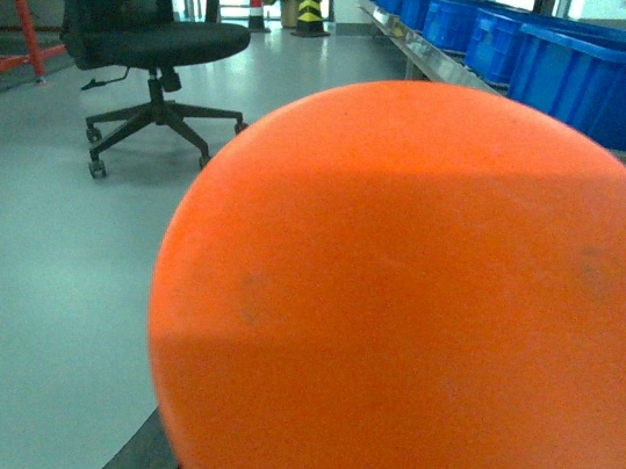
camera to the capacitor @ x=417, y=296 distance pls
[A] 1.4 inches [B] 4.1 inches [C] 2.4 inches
[C] 2.4 inches
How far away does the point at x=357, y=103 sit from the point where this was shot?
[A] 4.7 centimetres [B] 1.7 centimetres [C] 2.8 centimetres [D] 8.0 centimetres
[D] 8.0 centimetres
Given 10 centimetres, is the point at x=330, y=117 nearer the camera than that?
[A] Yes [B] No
[A] Yes
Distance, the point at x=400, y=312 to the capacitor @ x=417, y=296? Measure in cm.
0.3 centimetres.
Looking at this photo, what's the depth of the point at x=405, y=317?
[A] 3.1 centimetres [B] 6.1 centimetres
[B] 6.1 centimetres
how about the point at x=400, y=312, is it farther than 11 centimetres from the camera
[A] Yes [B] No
[B] No
